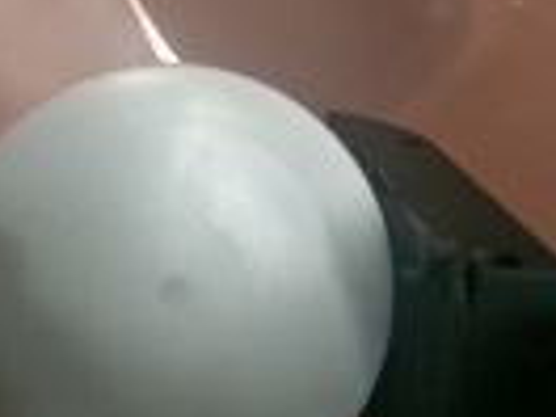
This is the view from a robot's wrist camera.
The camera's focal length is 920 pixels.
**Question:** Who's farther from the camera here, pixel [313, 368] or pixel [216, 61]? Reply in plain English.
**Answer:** Looking at pixel [313, 368] and pixel [216, 61], the one further back is pixel [216, 61].

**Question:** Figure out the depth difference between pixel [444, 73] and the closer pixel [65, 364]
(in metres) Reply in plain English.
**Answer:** The additional distance from the camera to pixel [444, 73], beyond pixel [65, 364], is 0.146 m.

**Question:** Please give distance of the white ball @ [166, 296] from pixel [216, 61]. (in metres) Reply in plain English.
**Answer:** The straight-line distance between the white ball @ [166, 296] and pixel [216, 61] is 0.138 m.

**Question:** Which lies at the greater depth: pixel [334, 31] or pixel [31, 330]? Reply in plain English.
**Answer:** Of pixel [334, 31] and pixel [31, 330], the one farther from the camera is pixel [334, 31].

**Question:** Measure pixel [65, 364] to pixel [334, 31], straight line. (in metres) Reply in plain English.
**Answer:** Straight-line distance, pixel [65, 364] to pixel [334, 31]: 0.153 m.

